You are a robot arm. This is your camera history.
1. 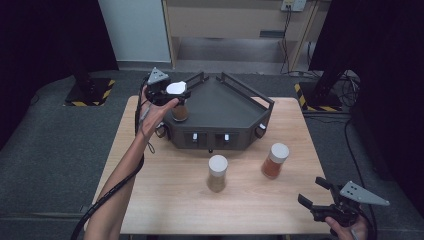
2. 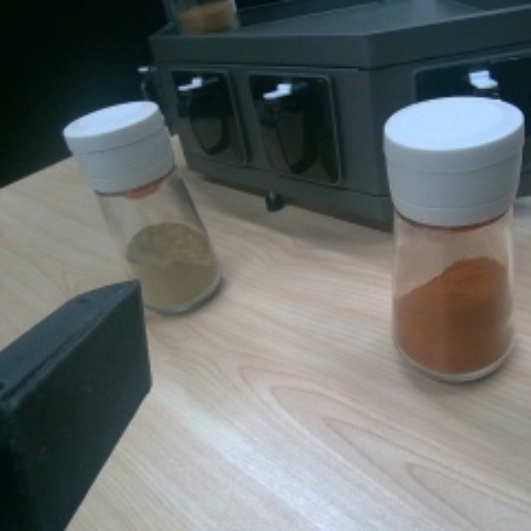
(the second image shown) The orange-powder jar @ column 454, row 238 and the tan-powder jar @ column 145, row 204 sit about 19.8 centimetres from each other.
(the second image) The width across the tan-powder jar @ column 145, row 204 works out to 5.6 centimetres.
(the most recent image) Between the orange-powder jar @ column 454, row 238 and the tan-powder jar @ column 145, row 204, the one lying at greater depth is the tan-powder jar.
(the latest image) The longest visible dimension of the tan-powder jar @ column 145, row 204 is 14.4 centimetres.
